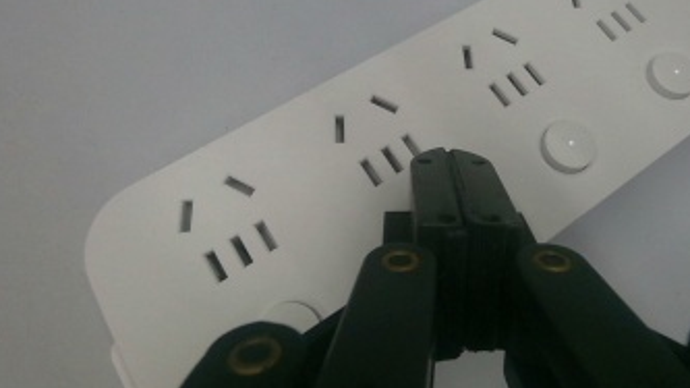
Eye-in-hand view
Input: Is the width of the round button located at (x=566, y=140) small enough for fingers that open to 3 cm? True or false?
Output: True.
Input: Which way in the image, up or down, should the robot move the power strip located at (x=564, y=81) to put it at the round button located at (x=566, y=140)?
Output: Down.
